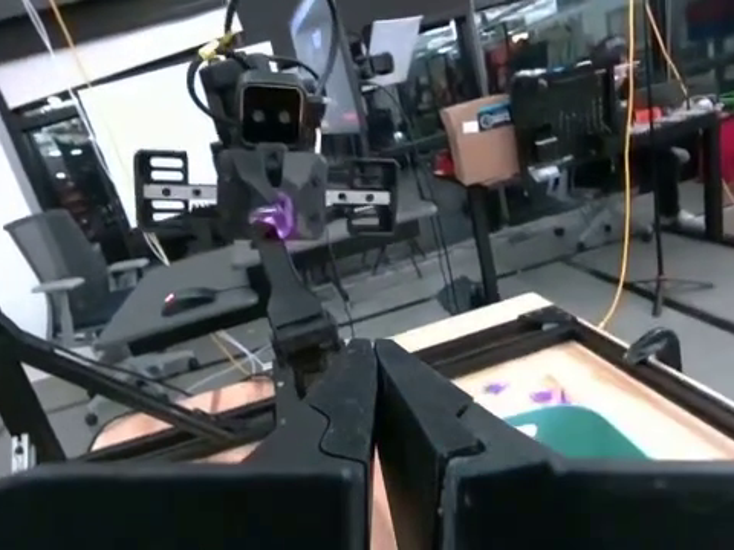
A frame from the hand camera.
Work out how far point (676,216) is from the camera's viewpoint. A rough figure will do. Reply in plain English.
Point (676,216) sits 334 centimetres from the camera.
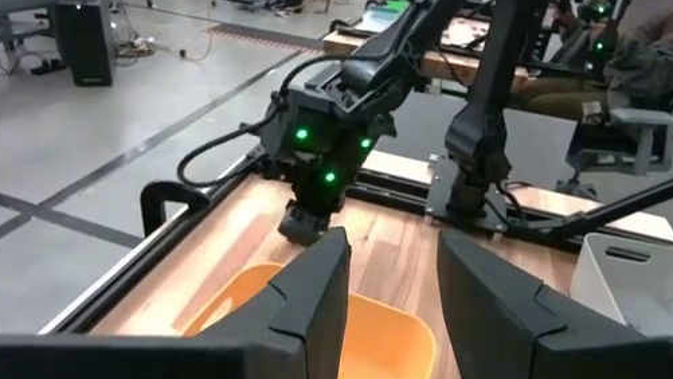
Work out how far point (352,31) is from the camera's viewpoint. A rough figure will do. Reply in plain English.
Point (352,31) sits 178 centimetres from the camera.
